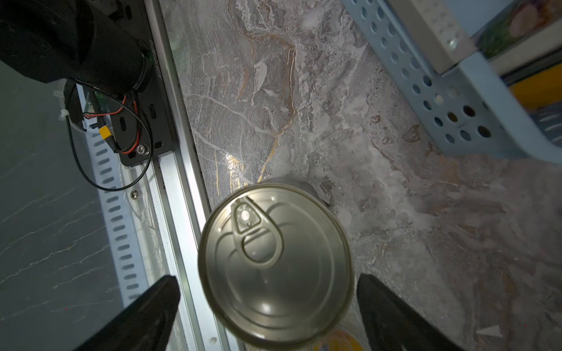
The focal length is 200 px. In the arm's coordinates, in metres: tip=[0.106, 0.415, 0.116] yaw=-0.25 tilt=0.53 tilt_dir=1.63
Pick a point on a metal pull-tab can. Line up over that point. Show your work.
Metal pull-tab can: at (275, 264)
Going straight down, the gripper lands at: (271, 284)
Gap right in the image ≈ 0.002 m
Gap up in the image ≈ 0.011 m
Image right, in the arm's axes = (cos(yaw), sin(yaw)) = (cos(-0.25), sin(-0.25)) = (0.969, -0.247)
Image up, in the arm's axes = (-sin(yaw), cos(yaw)) = (0.247, 0.969)
Move = gap right × image right + gap up × image up = 0.002 × (0.969, -0.247) + 0.011 × (0.247, 0.969) = (0.005, 0.010) m
Target = tip + move = (0.106, 0.415) + (0.005, 0.010) = (0.111, 0.425) m
Length of the move = √(0.005² + 0.010²) = 0.011 m
Lined up before moving (within 0.02 m)? 0.011 < 0.02, so yes
